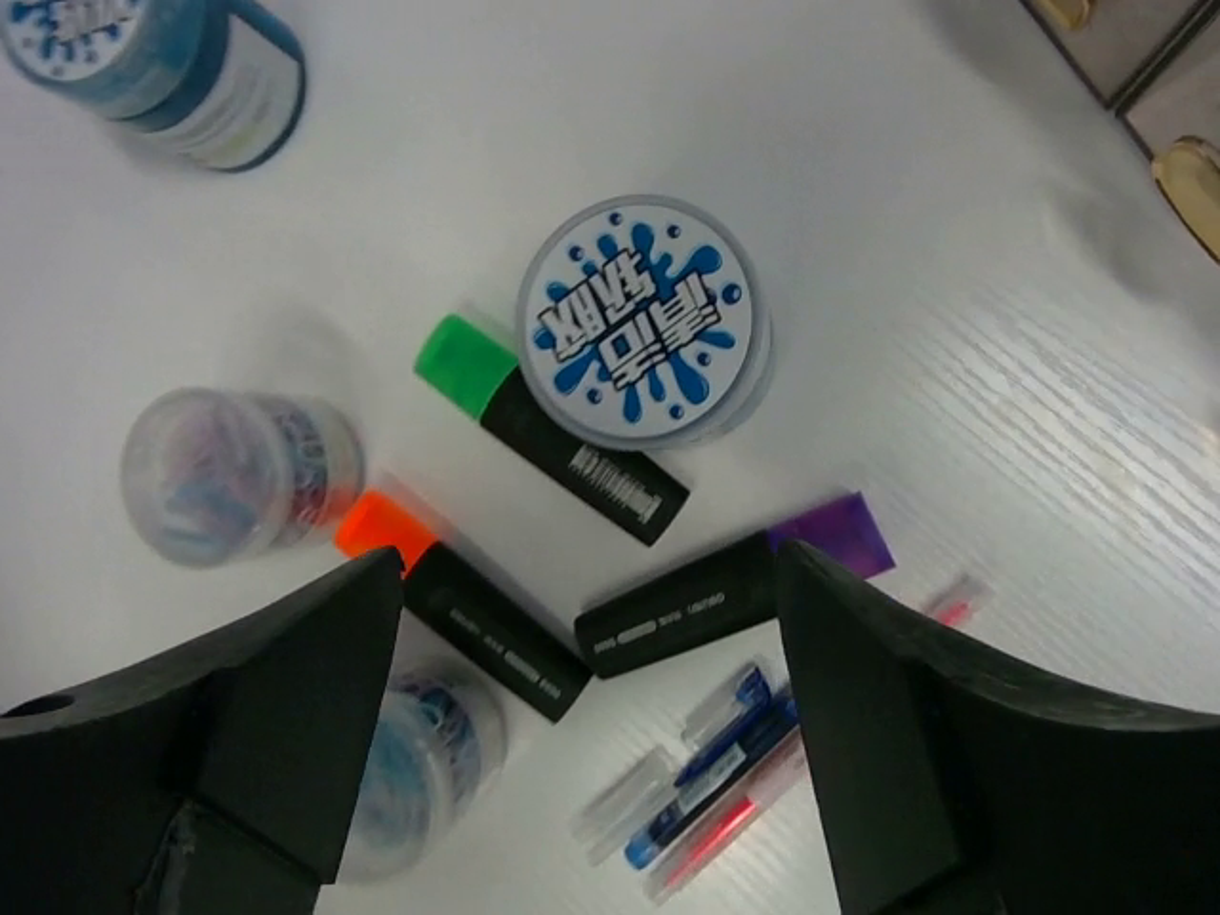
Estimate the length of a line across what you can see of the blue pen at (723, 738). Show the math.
True span: about 4.2 cm
Edges: (700, 775), (765, 676)
Span in the image = sqrt((765 - 700)^2 + (775 - 676)^2) = 118 px
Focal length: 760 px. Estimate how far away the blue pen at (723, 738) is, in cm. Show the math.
Depth = focal length * true span / span in the image = 760 * 4.2 / 118 = 27.1 cm
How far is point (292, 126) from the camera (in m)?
0.288
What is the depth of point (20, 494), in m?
0.330
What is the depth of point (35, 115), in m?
0.319
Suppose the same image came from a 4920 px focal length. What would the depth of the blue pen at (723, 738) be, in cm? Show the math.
Depth = focal length * true span / span in the image = 4920 * 4.2 / 118 = 175.1 cm
